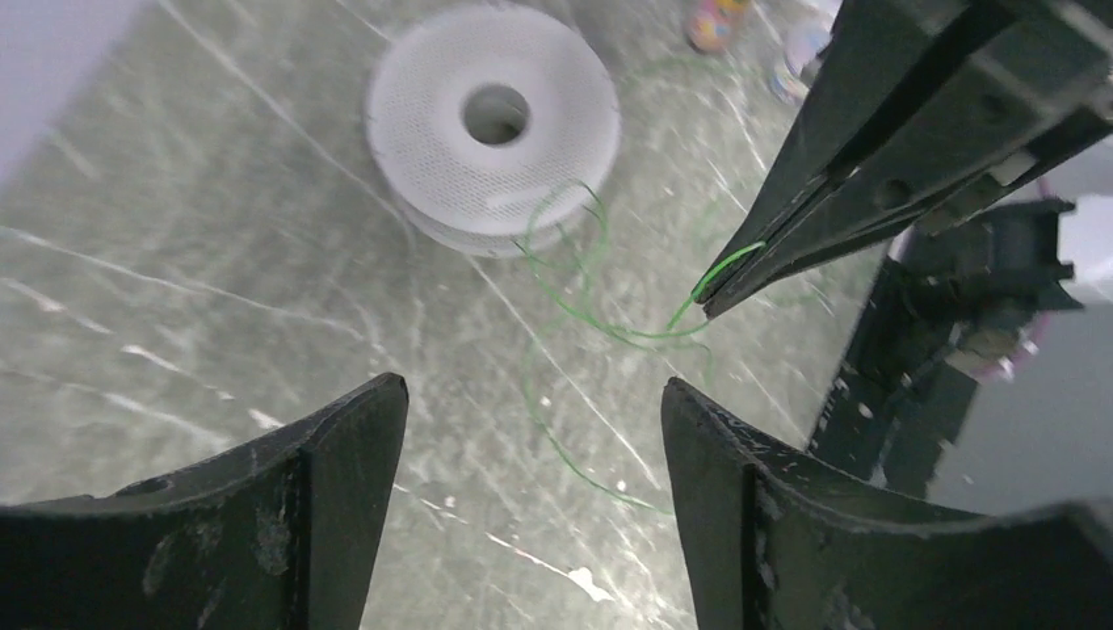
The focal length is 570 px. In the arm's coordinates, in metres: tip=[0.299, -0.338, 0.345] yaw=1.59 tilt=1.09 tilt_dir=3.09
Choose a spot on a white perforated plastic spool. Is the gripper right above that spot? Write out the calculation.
White perforated plastic spool: pixel (492, 99)
Going straight down, the gripper lands at: (499, 419)
Error right in the image ≈ -0.014 m
Error up in the image ≈ 0.262 m
Image right, in the arm's axes = (cos(yaw), sin(yaw)) = (cos(1.59), sin(1.59)) = (-0.019, 1.000)
Image up, in the arm's axes = (-sin(yaw), cos(yaw)) = (-1.000, -0.019)
Move = error right * image right + error up * image up = -0.014 * (-0.019, 1.000) + 0.262 * (-1.000, -0.019) = (-0.262, -0.019) m
New position = tip + move = (0.299, -0.338) + (-0.262, -0.019) = (0.037, -0.357) m
Length of the move = sqrt((-0.262)^2 + (-0.019)^2) = 0.263 m
Lined up (within 0.02 m)? 0.263 >= 0.02, so no
